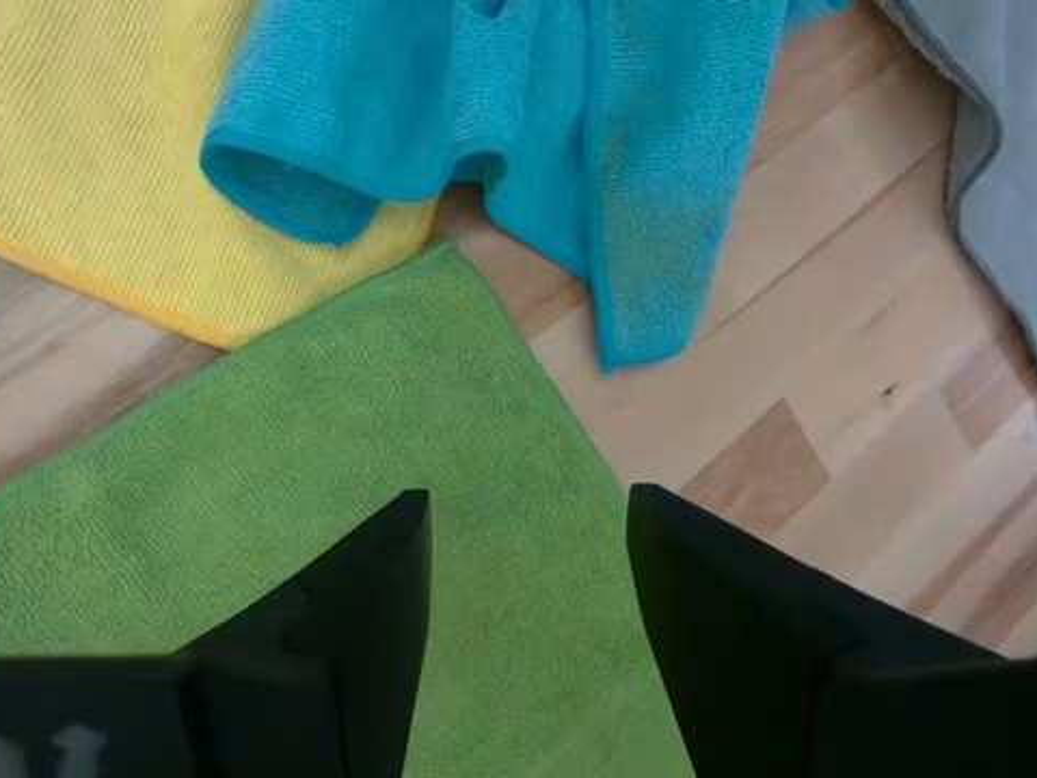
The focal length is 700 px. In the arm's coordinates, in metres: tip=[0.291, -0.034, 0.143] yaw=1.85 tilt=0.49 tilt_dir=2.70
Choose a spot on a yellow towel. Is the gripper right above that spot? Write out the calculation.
Yellow towel: pixel (3, 115)
Spot straight below the gripper: (356, 455)
Gap right in the image: about -0.111 m
Gap up in the image: about 0.109 m
Image right, in the arm's axes = (cos(yaw), sin(yaw)) = (cos(1.85), sin(1.85)) = (-0.276, 0.961)
Image up, in the arm's axes = (-sin(yaw), cos(yaw)) = (-0.961, -0.276)
Move = gap right * image right + gap up * image up = -0.111 * (-0.276, 0.961) + 0.109 * (-0.961, -0.276) = (-0.074, -0.137) m
New position = tip + move = (0.291, -0.034) + (-0.074, -0.137) = (0.217, -0.171) m
Distance to move = sqrt((-0.074)^2 + (-0.137)^2) = 0.156 m
Lined up (within 0.02 m)? 0.156 >= 0.02, so no
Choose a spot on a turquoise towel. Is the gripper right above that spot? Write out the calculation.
Turquoise towel: pixel (577, 104)
Spot straight below the gripper: (356, 455)
Gap right in the image: about 0.076 m
Gap up in the image: about 0.126 m
Image right, in the arm's axes = (cos(yaw), sin(yaw)) = (cos(1.85), sin(1.85)) = (-0.276, 0.961)
Image up, in the arm's axes = (-sin(yaw), cos(yaw)) = (-0.961, -0.276)
Move = gap right * image right + gap up * image up = 0.076 * (-0.276, 0.961) + 0.126 * (-0.961, -0.276) = (-0.142, 0.038) m
New position = tip + move = (0.291, -0.034) + (-0.142, 0.038) = (0.149, 0.004) m
Distance to move = sqrt((-0.142)^2 + 0.038^2) = 0.147 m
Lined up (within 0.02 m)? 0.147 >= 0.02, so no
